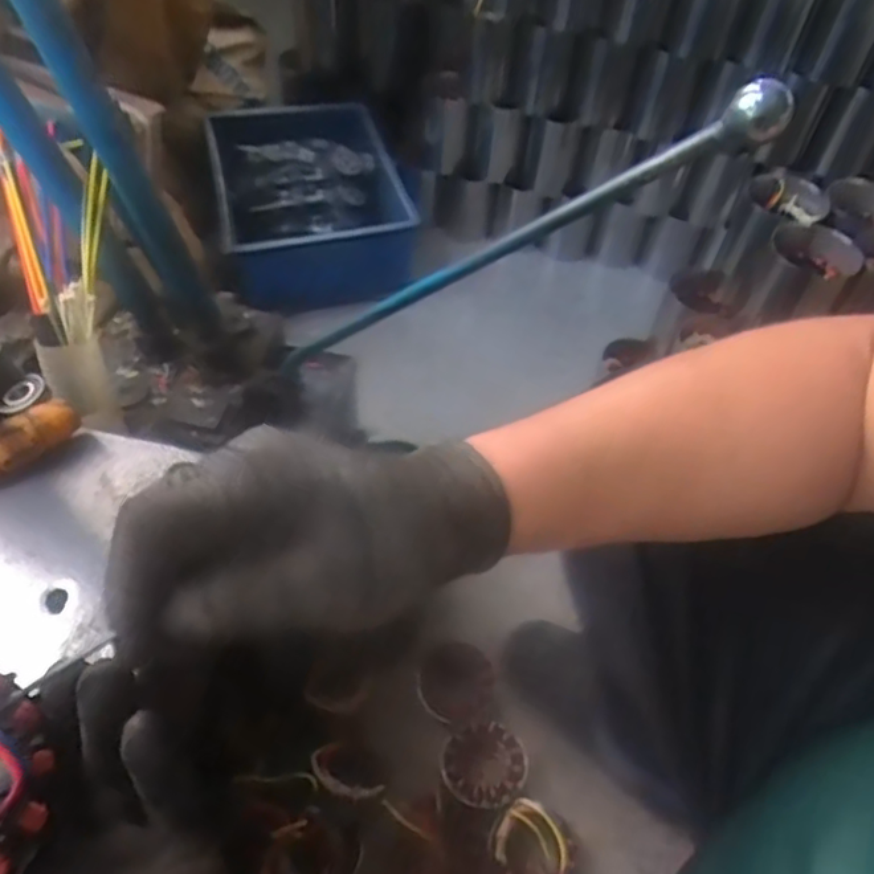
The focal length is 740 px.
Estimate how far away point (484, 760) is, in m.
0.770
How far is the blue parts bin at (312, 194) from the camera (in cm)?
127.8
